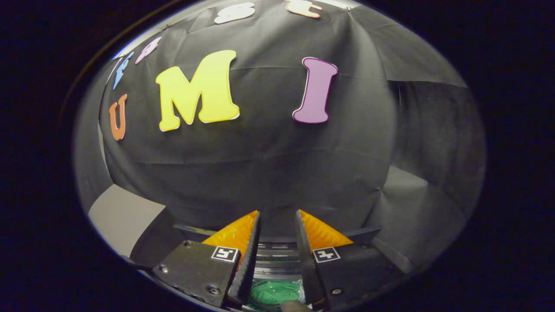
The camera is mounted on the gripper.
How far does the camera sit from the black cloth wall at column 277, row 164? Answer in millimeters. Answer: approx. 568 millimeters
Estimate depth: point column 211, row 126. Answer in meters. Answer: approx. 0.449 meters
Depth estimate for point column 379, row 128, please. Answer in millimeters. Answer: approx. 439 millimeters
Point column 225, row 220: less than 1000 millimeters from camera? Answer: yes
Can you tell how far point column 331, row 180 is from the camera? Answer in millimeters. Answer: approx. 618 millimeters
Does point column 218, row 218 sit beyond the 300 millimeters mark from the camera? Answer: yes
